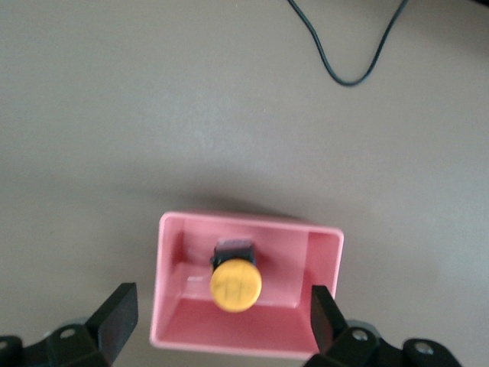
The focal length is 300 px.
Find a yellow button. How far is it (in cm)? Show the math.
Location: (237, 278)
Endpoints: (236, 259), (236, 311)
Span in the image = 311 - 259 = 52 px
Actual span: about 3.9 cm
Distance from the camera = focal length * actual span / span in the image = 300 * 3.9 / 52 = 22.5 cm
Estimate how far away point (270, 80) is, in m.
0.29
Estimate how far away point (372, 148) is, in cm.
30.2
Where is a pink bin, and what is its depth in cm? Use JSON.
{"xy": [298, 254], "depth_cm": 30.5}
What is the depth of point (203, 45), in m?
0.29
